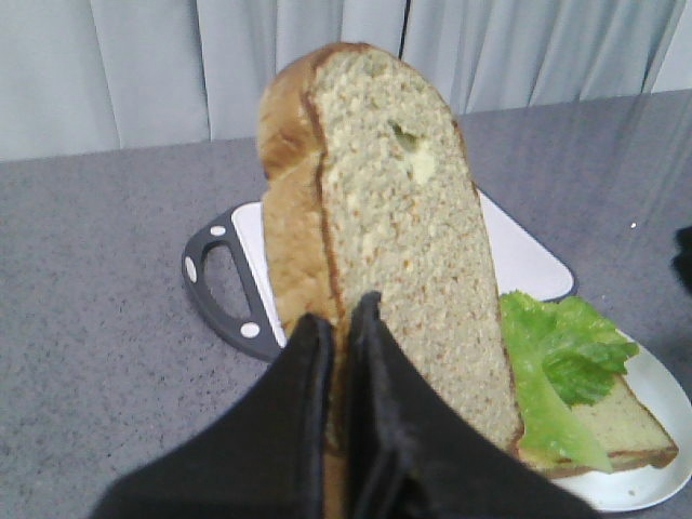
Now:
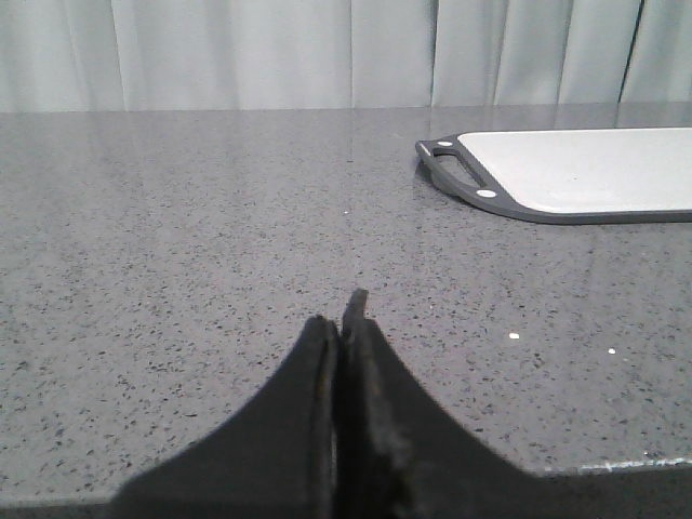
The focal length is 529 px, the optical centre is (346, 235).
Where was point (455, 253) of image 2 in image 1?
hidden
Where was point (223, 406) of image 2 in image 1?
out of view
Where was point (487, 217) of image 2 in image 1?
[250, 367]
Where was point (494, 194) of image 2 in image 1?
[257, 329]
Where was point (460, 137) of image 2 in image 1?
[234, 215]
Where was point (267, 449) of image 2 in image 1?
on the gripper
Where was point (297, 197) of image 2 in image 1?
[50, 360]
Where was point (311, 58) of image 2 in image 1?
[61, 100]
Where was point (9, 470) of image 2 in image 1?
out of view
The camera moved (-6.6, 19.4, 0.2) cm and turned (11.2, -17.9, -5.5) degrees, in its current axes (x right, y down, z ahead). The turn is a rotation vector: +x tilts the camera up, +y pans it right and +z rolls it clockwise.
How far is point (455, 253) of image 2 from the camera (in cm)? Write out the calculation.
In image 1: hidden, so can't triangulate
Estimated depth ≈ 34.1 cm
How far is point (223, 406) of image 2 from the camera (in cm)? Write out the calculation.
In image 1: out of view, so can't triangulate
Estimated depth ≈ 21.7 cm
